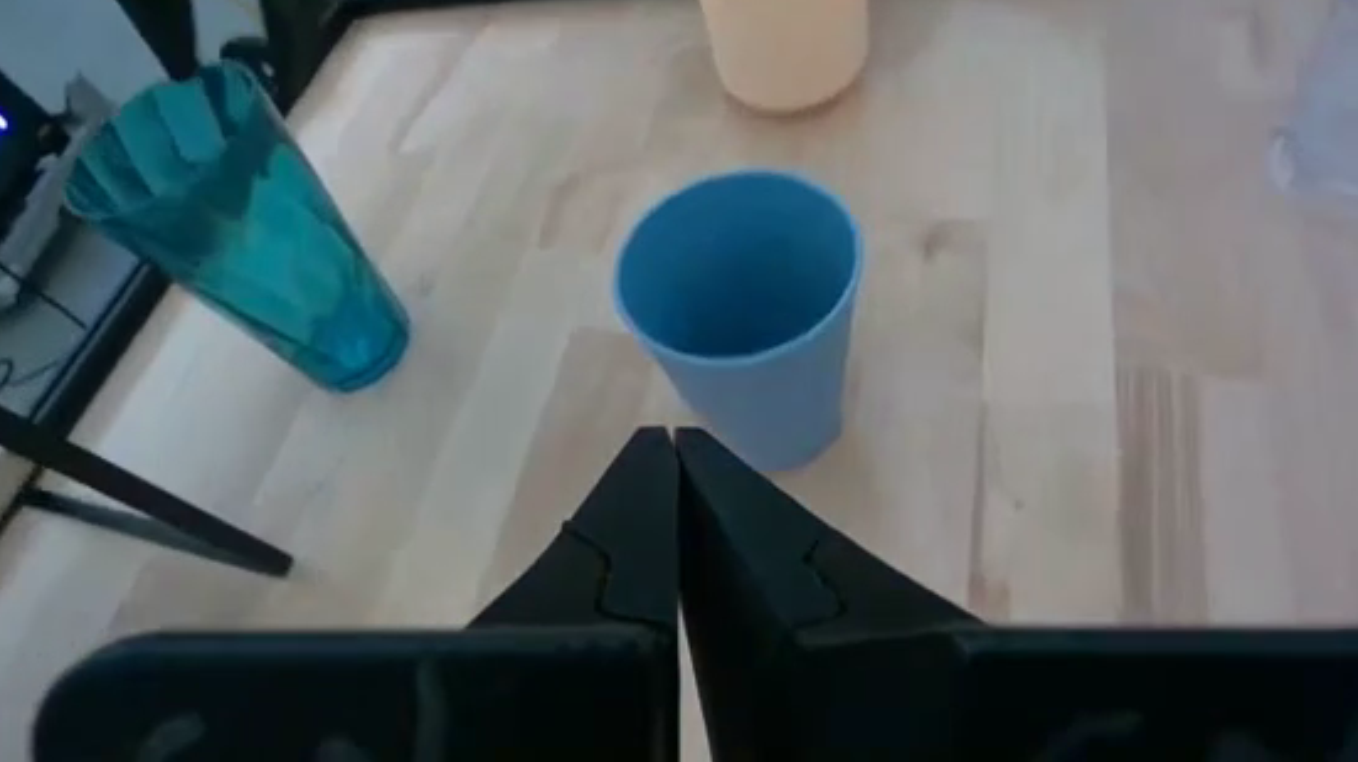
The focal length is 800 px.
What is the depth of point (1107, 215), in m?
0.352
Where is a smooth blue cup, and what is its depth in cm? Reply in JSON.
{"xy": [738, 262], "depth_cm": 30.9}
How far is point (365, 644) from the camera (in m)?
0.035
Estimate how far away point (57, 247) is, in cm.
218.6
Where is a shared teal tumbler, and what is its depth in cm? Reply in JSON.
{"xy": [195, 186], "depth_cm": 30.3}
